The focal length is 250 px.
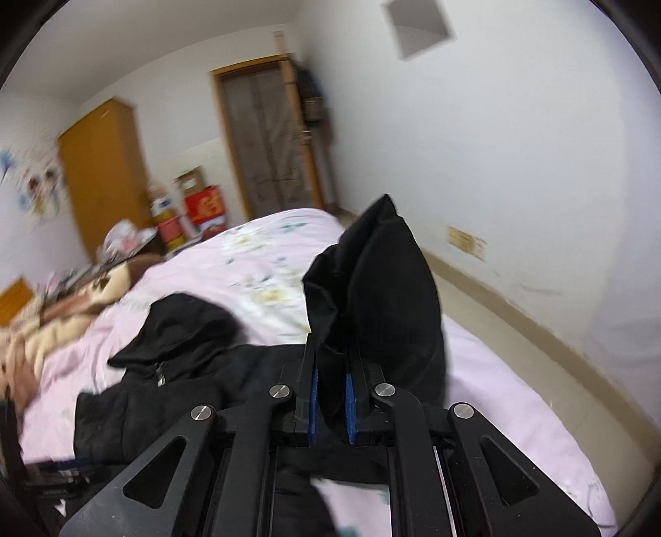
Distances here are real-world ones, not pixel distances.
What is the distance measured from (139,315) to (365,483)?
0.756 metres

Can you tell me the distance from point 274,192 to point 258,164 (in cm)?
37.6

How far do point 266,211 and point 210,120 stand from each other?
4.080 ft

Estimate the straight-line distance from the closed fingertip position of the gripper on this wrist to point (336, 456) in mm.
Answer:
158

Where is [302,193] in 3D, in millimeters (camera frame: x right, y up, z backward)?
(-329, 985, -2863)

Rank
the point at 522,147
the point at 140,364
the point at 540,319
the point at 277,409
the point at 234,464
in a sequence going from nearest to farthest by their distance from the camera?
the point at 234,464 < the point at 277,409 < the point at 140,364 < the point at 522,147 < the point at 540,319

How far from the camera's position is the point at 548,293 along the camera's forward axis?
644mm

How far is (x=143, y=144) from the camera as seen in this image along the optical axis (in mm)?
1822

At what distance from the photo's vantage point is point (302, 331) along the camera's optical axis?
0.399 metres

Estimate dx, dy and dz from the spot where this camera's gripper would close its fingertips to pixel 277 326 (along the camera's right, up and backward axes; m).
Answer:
(-0.095, -0.052, -0.309)

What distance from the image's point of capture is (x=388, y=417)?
0.227ft

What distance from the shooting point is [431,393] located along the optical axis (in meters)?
0.127

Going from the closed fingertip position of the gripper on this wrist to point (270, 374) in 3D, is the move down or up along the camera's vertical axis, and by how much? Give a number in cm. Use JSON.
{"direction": "down", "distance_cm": 9.4}

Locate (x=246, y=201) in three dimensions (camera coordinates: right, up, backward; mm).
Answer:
(-888, 807, -2529)

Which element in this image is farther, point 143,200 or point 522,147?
point 143,200

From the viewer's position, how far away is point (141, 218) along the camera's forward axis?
5.717ft

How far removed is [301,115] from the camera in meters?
1.723

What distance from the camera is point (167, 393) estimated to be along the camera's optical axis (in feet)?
1.118

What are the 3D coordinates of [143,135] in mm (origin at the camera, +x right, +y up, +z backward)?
(-1915, 1459, -1782)

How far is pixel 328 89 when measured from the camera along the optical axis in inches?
66.65

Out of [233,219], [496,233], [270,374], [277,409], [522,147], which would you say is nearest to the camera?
[277,409]

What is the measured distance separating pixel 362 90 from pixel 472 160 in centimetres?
93.3

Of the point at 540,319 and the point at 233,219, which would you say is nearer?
the point at 540,319

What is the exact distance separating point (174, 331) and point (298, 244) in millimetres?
414

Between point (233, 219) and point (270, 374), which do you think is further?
point (233, 219)

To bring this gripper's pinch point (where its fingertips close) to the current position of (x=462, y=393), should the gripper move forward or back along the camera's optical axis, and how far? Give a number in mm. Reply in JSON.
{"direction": "forward", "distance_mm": 105}

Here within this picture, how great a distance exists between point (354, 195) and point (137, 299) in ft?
5.925
